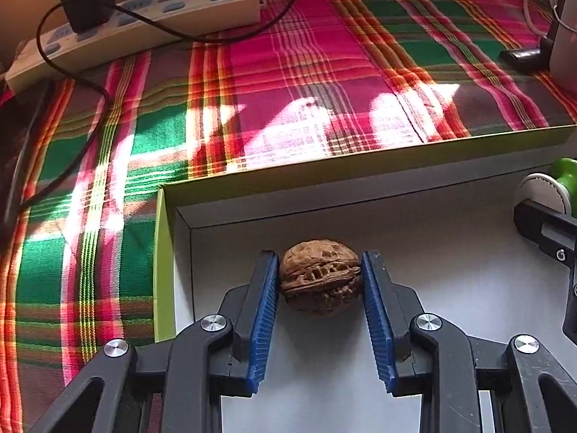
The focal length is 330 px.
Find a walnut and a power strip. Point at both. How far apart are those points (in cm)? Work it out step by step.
Walnut: pixel (319, 272), depth: about 10.7 cm
Power strip: pixel (222, 2), depth: about 22.5 cm
Offset across the image: about 18.5 cm
Depth offset = 22.5 - 10.7 = 11.8 cm
Straight-line distance = sqrt(offset across the image^2 + depth offset^2) = sqrt(18.5^2 + 11.8^2) = 21.9 cm
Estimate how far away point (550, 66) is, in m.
0.21
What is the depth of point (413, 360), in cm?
6.9
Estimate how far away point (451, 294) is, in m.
0.12
